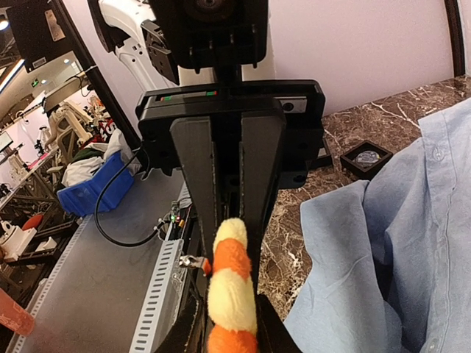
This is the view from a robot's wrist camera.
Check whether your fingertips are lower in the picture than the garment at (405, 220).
yes

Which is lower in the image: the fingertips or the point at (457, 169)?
the fingertips

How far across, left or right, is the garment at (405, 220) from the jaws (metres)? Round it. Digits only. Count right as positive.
0.15

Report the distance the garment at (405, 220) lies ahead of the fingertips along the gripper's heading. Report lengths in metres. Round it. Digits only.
0.08

